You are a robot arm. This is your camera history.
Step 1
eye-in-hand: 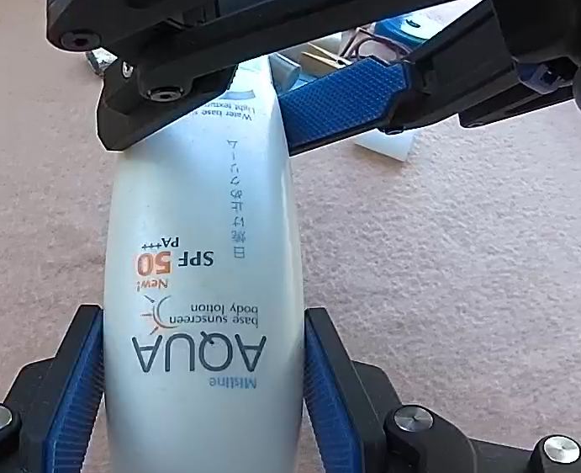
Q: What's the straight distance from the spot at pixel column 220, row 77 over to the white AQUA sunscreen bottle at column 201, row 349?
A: Around 54 mm, point to point.
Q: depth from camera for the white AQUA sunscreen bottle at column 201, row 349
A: The white AQUA sunscreen bottle at column 201, row 349 sits about 100 mm away.
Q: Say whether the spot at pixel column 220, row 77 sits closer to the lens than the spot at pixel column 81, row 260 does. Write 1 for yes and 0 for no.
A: 1
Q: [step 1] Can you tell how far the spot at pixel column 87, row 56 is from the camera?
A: 246 mm.
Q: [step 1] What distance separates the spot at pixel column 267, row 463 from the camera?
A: The camera is 95 mm from the spot at pixel column 267, row 463.
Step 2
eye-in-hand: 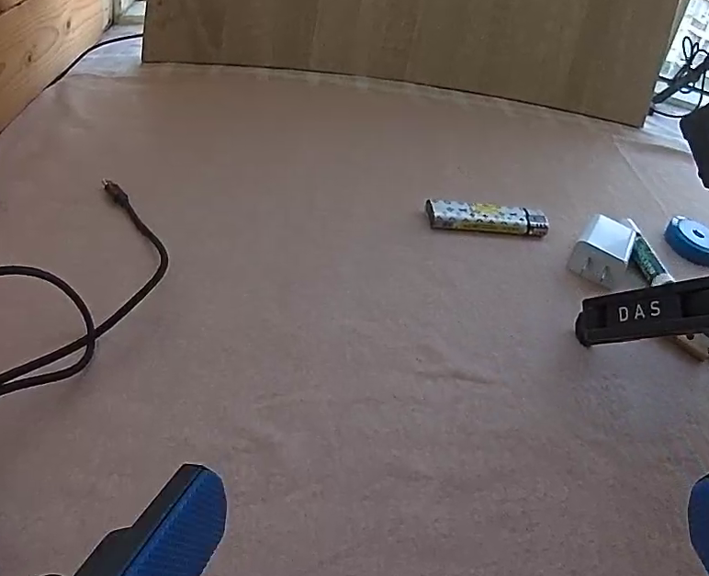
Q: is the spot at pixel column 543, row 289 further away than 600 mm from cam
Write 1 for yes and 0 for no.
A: 0
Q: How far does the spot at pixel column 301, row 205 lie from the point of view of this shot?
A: About 353 mm from the camera.
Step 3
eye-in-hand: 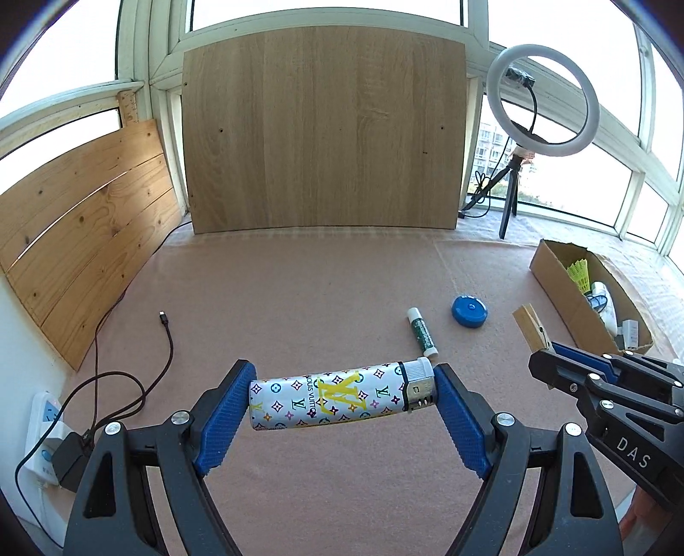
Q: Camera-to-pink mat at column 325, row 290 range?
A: The depth is 359 mm.
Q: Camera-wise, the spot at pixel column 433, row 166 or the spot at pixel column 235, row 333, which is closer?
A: The spot at pixel column 235, row 333 is nearer the lens.
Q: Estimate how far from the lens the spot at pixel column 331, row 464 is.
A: It's 192 mm away.
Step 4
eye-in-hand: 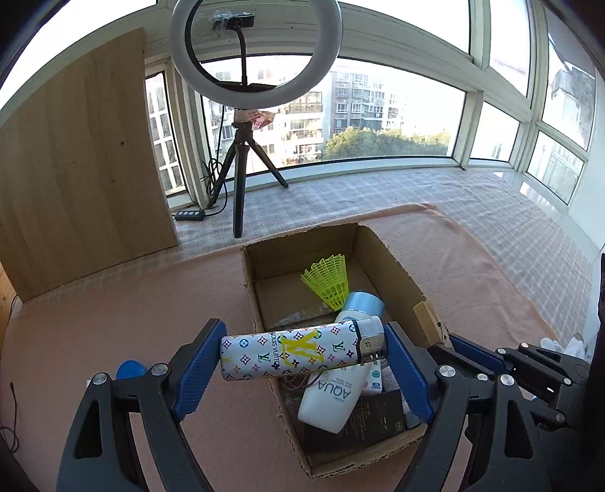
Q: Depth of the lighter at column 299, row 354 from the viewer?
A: Somewhere near 101 mm.
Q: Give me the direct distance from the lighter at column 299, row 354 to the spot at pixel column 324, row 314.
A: Looks like 180 mm.
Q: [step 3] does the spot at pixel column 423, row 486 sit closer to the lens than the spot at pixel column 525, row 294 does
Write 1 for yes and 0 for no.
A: 1
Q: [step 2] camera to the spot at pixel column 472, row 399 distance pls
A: Close to 253 mm.
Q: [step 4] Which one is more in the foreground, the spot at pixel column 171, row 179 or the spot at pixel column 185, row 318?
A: The closer one is the spot at pixel column 185, row 318.
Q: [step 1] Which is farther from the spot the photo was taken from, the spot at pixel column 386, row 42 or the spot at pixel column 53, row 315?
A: The spot at pixel column 386, row 42 is farther.
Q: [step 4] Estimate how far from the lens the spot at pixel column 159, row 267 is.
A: Around 339 mm.
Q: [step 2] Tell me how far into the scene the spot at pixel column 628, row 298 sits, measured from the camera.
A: It's about 220 mm away.
